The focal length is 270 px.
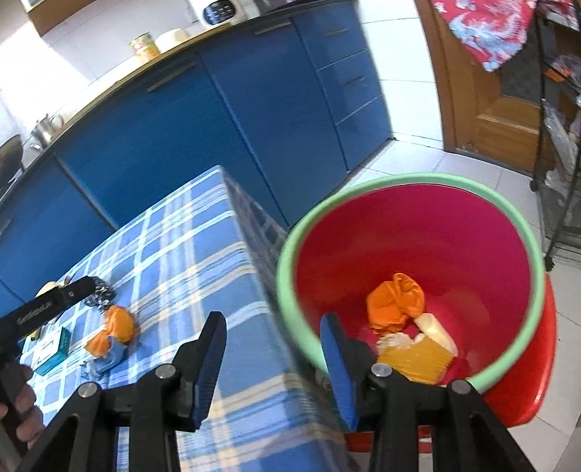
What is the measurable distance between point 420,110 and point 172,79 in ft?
3.479

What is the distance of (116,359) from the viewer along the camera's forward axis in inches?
8.35

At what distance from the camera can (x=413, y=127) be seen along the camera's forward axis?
119.0cm

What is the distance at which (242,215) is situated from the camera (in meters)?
0.367

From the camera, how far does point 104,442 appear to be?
0.044m

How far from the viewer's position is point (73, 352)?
0.258 metres

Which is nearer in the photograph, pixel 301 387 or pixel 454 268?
pixel 301 387

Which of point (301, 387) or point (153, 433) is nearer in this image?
point (153, 433)

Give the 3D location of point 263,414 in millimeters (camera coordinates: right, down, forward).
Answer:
(-16, 113, 147)

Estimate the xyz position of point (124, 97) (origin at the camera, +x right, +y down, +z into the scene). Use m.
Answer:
(-0.418, -0.363, 0.538)

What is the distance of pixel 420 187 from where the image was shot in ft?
0.955

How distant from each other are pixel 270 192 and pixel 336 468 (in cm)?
89.6

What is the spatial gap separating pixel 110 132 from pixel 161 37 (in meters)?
0.511

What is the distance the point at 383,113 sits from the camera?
1.211 meters

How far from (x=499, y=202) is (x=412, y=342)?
24.2cm

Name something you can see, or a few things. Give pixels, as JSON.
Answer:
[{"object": "wire rack", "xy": [578, 133]}]

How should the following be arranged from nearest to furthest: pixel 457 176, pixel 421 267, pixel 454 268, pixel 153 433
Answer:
pixel 153 433
pixel 457 176
pixel 454 268
pixel 421 267

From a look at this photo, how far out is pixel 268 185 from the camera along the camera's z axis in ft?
3.070
